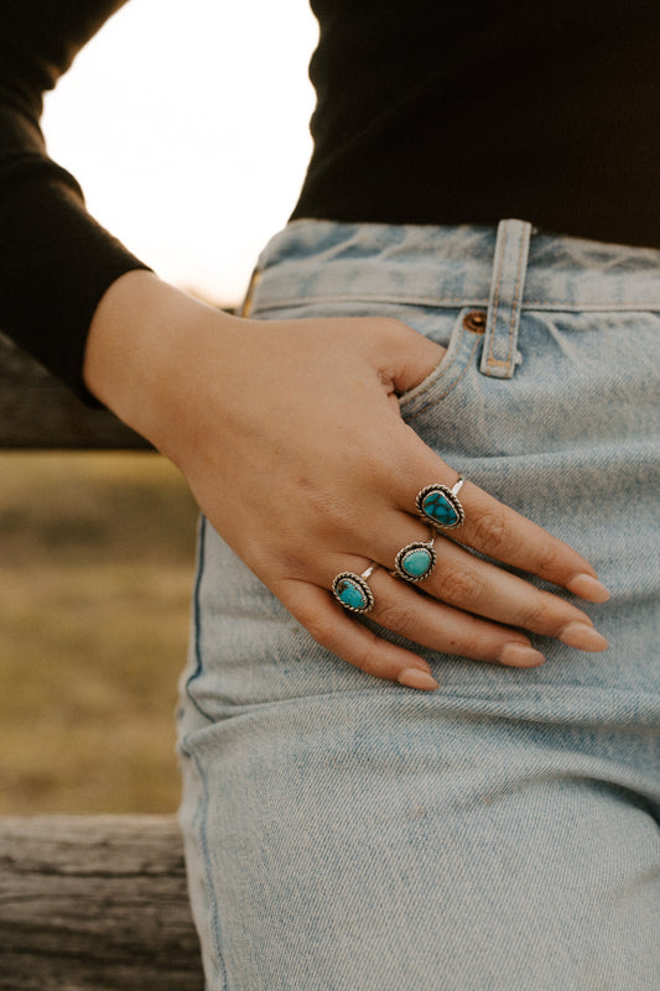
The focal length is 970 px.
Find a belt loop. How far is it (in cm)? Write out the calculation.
Pixel: (505, 300)
Edge pixels: (495, 377), (515, 220)
Span in the image = sqrt((515 - 495)**2 + (377 - 220)**2) = 158 px
Real span ~ 5.2 cm
Distance = focal length * real span / span in the image = 970 * 5.2 / 158 = 31.9 cm
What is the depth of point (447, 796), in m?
0.291
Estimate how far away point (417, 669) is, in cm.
30.6
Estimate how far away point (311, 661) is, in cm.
32.0
